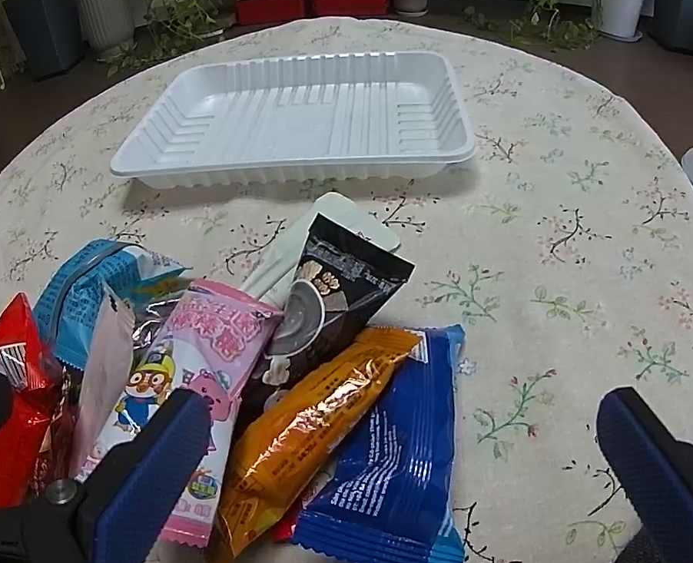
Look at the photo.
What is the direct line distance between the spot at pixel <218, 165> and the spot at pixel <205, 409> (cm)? About 23.9 cm.
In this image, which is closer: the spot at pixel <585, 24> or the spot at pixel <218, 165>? The spot at pixel <218, 165>.
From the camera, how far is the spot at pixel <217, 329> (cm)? About 17.7 cm.
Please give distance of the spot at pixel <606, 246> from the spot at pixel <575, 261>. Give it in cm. About 2.9 cm.
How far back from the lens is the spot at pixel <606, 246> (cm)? About 26.5 cm.
